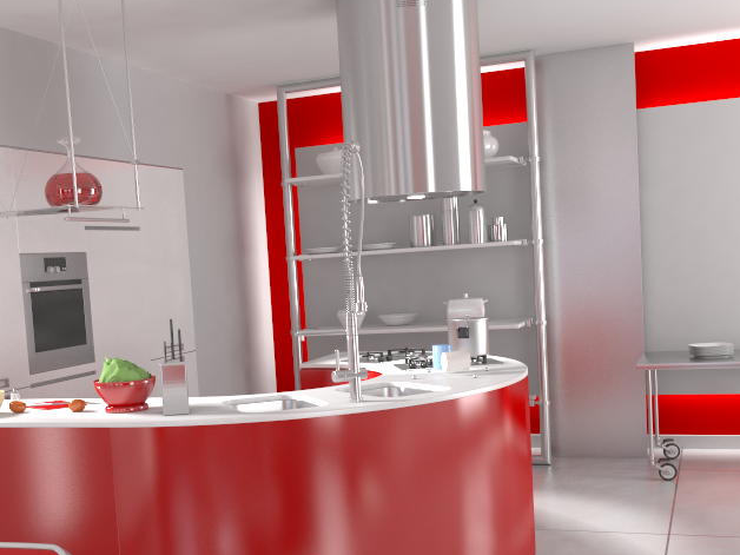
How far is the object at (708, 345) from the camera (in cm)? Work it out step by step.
Edge pixels: (689, 344), (734, 346)
Physical size ≈ 26.0 cm
Apparent size = √((734 - 689)² + (346 - 344)²) = 45 px
Focal length ≈ 1040 px
Depth = focal length × physical size / apparent size = 1040 × 26.0 / 45 = 600.9 cm
